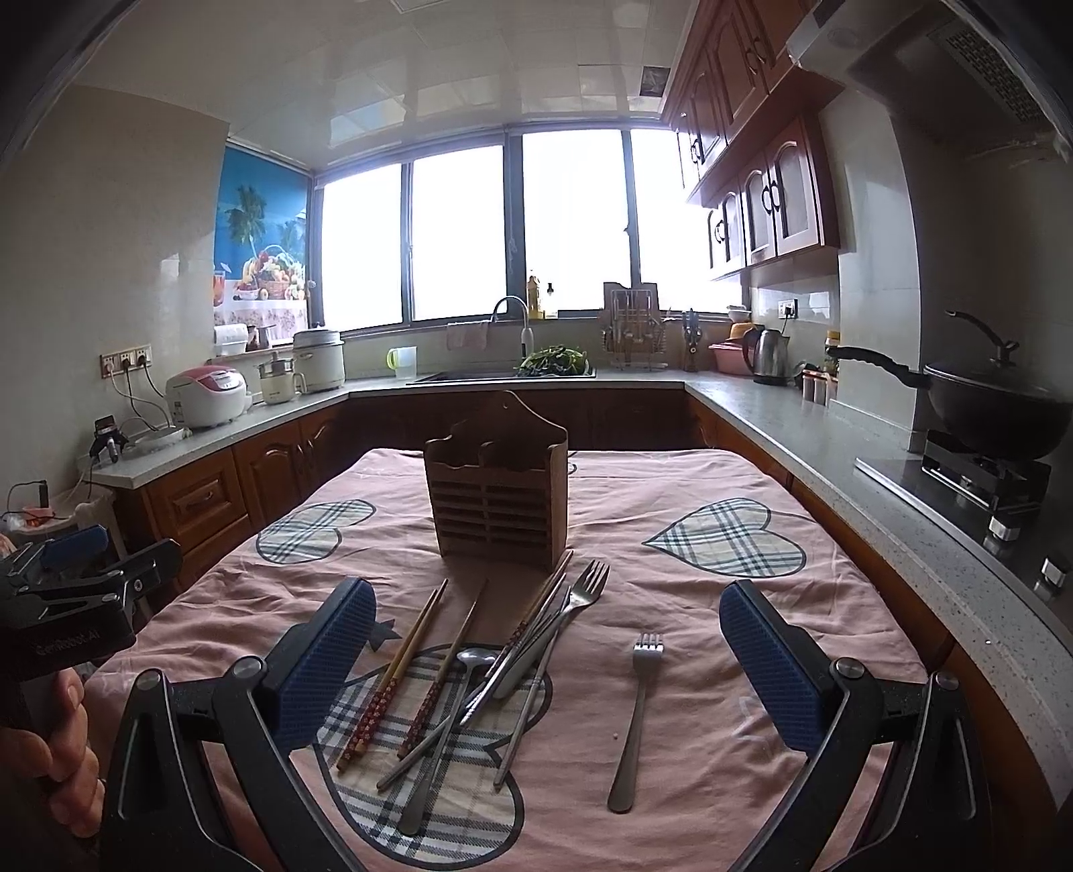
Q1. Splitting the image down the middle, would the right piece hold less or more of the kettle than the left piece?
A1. More.

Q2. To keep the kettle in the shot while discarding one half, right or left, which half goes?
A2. Left.

